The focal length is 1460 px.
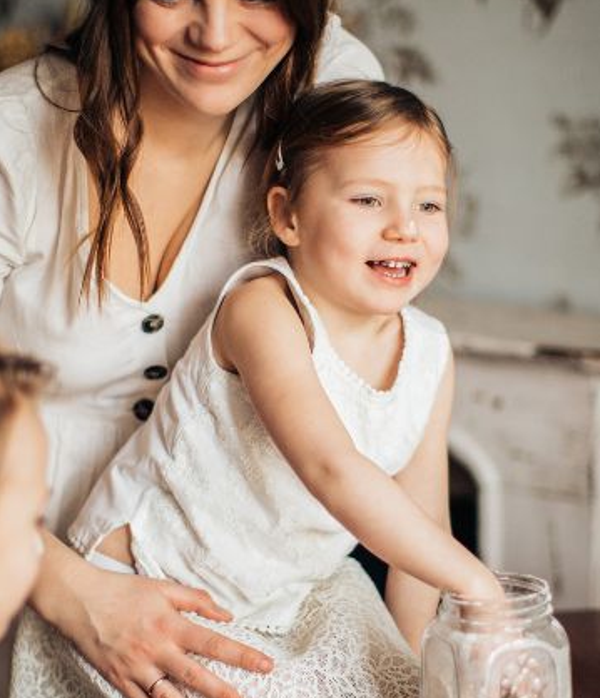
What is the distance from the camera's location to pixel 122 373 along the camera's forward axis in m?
1.68

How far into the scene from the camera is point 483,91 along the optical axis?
2.79 meters

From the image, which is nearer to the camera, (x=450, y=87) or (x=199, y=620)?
(x=199, y=620)

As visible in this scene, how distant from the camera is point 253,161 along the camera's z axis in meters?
1.68

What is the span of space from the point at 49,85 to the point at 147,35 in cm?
21

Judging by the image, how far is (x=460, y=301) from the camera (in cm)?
288

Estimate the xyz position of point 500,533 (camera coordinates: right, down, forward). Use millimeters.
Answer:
(348, 321, 2537)

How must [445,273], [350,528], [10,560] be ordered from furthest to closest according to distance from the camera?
[445,273] > [350,528] > [10,560]

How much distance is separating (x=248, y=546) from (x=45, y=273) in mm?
403

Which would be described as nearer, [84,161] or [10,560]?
[10,560]

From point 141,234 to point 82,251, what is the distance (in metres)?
0.08

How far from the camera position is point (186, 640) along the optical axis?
4.55 feet

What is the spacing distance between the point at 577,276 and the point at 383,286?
4.40ft

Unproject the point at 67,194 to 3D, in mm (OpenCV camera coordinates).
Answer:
(-257, -171, 1626)

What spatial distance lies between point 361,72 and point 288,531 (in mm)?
551

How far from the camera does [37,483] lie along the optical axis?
0.94 m

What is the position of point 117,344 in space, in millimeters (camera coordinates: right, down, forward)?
(-207, -5, 1661)

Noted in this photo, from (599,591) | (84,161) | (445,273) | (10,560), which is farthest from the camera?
(445,273)

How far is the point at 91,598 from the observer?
144 centimetres

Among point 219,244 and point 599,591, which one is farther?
point 599,591

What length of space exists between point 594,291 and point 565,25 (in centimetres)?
48

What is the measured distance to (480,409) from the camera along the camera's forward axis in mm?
2520

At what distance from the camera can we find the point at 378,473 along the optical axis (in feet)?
4.43
